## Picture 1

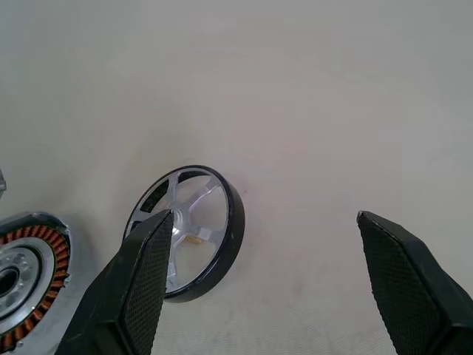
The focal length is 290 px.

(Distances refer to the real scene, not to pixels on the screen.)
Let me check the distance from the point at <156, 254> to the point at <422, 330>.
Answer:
The distance is about 0.069m.
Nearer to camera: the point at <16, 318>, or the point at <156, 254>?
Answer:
The nearer one is the point at <156, 254>.
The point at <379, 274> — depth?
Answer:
The depth is 0.086m.
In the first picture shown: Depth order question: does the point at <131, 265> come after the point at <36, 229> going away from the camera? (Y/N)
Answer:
N.
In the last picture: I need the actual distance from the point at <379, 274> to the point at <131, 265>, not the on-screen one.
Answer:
The distance is about 0.071m.
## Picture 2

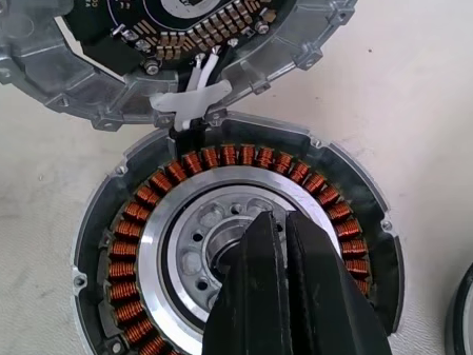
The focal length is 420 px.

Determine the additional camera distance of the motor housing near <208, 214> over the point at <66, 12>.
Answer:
The motor housing near <208, 214> is 0.043m farther back.
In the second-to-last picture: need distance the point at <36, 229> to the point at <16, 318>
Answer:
0.057m or so.
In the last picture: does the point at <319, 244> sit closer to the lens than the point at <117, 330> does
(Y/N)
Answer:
Y.
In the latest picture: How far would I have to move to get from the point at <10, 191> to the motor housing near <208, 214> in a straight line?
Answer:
Best guess: 0.076m.
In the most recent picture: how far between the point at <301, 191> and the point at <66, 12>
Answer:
Roughly 0.081m in a straight line.
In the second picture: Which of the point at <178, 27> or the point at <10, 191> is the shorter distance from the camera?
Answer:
The point at <178, 27>.
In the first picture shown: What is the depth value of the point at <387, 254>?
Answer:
I'd say 0.082m.
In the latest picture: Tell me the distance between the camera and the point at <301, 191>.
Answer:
That's 0.128m.
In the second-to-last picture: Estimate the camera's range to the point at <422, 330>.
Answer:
Looks like 0.066m.
